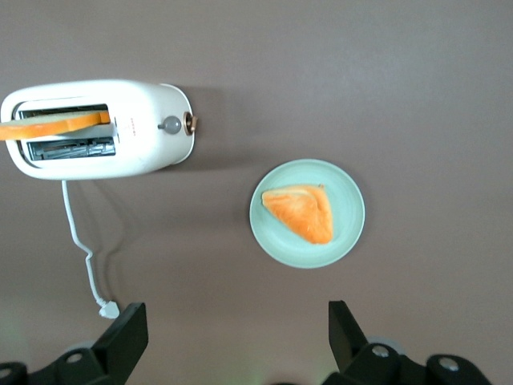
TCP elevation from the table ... 16.0 inches
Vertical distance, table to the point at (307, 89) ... 0.0 inches
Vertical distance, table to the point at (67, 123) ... 7.7 inches
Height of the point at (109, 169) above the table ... 6.3 inches
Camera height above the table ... 21.3 inches
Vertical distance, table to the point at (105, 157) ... 6.3 inches
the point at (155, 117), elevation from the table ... 5.8 inches
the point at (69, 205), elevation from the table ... 0.8 inches
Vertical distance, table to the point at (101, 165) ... 6.4 inches
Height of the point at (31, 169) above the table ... 6.4 inches
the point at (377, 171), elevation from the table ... 0.0 inches
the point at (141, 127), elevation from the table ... 6.4 inches
